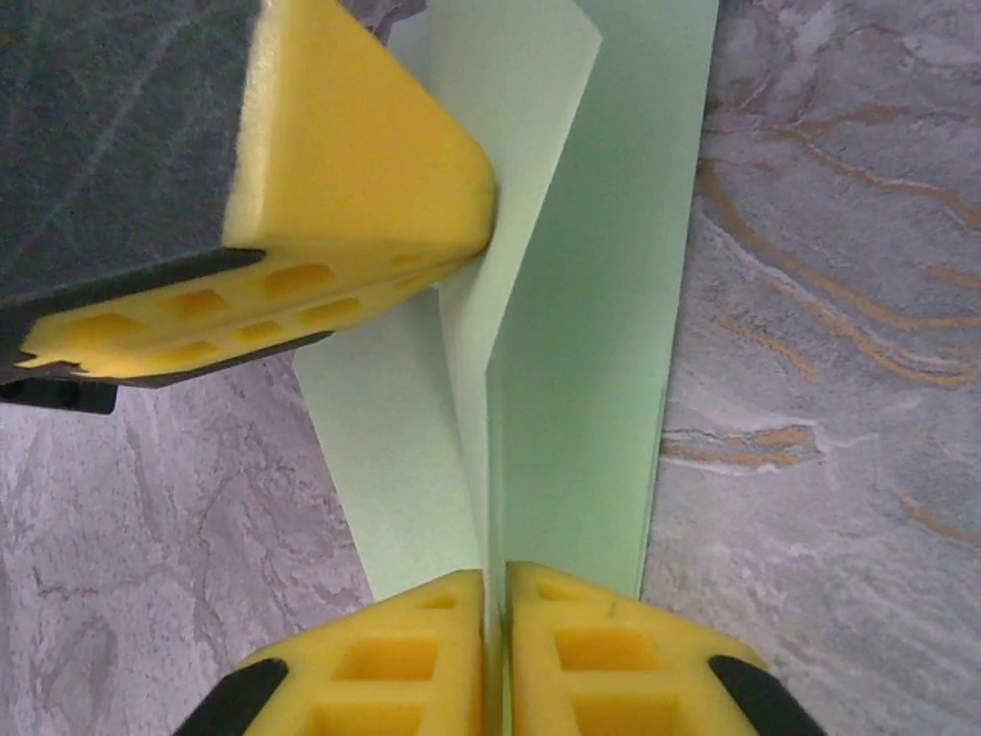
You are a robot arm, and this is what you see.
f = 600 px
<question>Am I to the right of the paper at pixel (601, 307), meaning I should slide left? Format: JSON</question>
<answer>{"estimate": false}</answer>
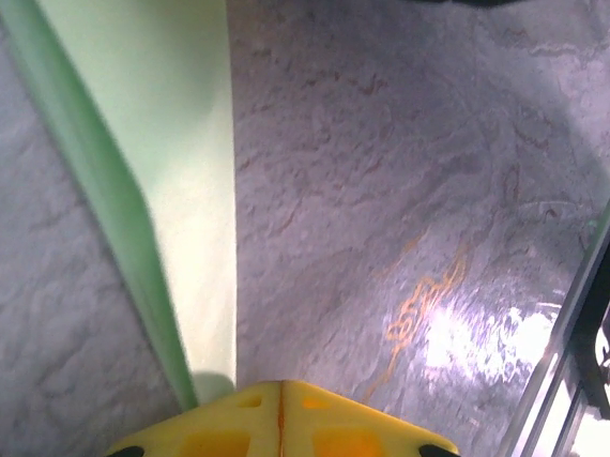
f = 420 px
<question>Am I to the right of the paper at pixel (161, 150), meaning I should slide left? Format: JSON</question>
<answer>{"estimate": true}</answer>
